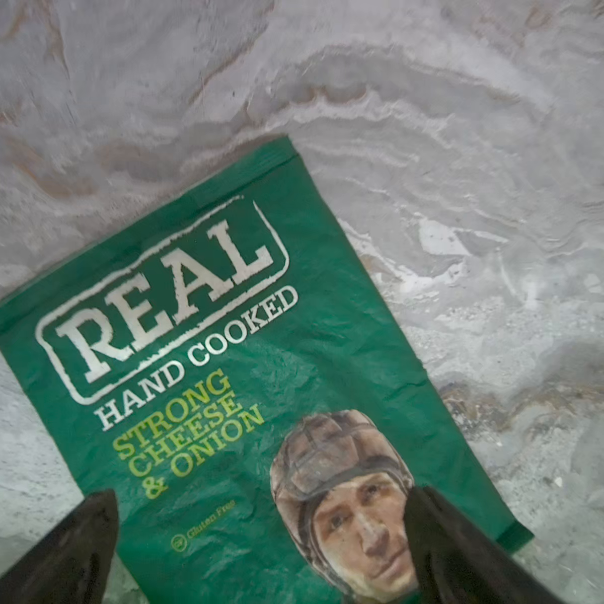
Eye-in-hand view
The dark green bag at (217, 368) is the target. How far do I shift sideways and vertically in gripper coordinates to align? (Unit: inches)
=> Go 0.9 inches left and 0.9 inches down.
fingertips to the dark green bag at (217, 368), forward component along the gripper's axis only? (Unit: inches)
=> The dark green bag: 3.5 inches.
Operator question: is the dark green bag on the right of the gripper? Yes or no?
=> no
